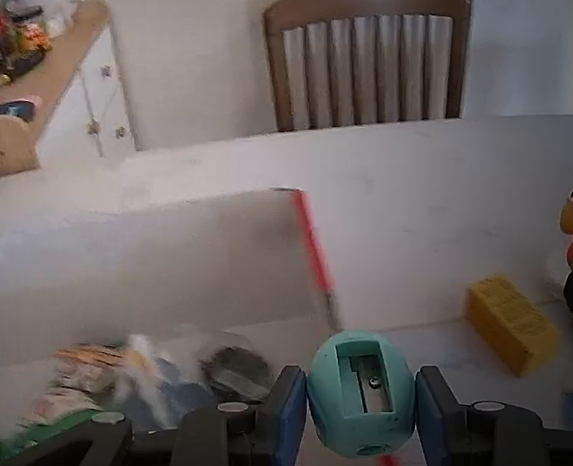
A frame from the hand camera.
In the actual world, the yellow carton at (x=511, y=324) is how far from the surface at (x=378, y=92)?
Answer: 98.1 centimetres
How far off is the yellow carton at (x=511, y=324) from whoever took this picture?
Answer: 35.0 centimetres
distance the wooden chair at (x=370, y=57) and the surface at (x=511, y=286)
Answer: 93.5 centimetres
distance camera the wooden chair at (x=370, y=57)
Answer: 120.8 centimetres
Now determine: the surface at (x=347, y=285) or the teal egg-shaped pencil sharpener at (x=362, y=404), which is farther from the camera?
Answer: the surface at (x=347, y=285)
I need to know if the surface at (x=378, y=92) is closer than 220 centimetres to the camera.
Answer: yep
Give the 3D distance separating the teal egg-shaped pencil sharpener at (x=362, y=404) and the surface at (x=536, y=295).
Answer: 32.0 centimetres
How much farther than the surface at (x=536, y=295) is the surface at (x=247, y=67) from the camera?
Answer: 84.0 centimetres
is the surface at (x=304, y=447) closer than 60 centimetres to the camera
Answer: yep
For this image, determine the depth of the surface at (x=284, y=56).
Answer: 115.1 centimetres
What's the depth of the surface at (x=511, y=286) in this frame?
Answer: 37.6 centimetres
